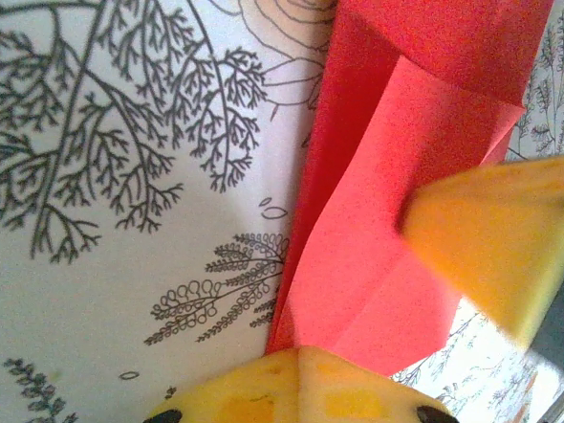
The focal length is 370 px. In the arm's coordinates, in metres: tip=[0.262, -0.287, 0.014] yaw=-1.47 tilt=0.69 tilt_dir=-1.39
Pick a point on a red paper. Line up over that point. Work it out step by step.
Red paper: at (426, 77)
Where the gripper would land: (295, 364)
Gap right in the picture ≈ 0.038 m
Gap up in the picture ≈ 0.067 m
Picture right, in the arm's axes = (cos(yaw), sin(yaw)) = (cos(-1.47), sin(-1.47)) = (0.101, -0.995)
Picture up, in the arm's axes = (-sin(yaw), cos(yaw)) = (0.995, 0.101)
Move = gap right × picture right + gap up × picture up = 0.038 × (0.101, -0.995) + 0.067 × (0.995, 0.101) = (0.071, -0.031) m
Goal = tip + move = (0.262, -0.287) + (0.071, -0.031) = (0.333, -0.318) m
Distance to move = √(0.071² + (-0.031)²) = 0.077 m
Lined up to begin with (within 0.02 m)? 0.077 ≥ 0.02, so no
